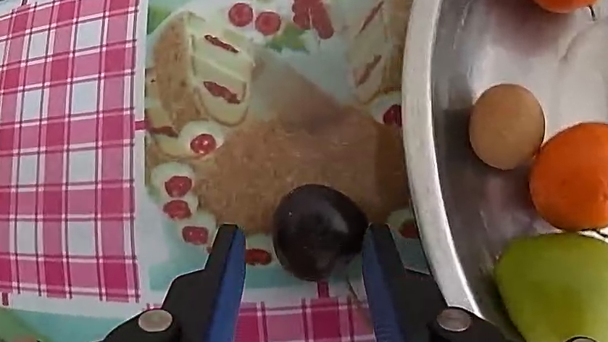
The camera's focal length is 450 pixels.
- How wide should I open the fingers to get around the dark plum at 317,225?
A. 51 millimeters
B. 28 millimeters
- B. 28 millimeters
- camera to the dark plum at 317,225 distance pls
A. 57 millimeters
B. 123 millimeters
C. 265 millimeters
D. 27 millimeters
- B. 123 millimeters
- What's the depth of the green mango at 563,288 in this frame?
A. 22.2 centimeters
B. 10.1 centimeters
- B. 10.1 centimeters
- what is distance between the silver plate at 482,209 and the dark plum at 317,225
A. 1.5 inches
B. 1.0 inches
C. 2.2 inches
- C. 2.2 inches
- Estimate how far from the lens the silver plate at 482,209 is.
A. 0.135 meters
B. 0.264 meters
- A. 0.135 meters
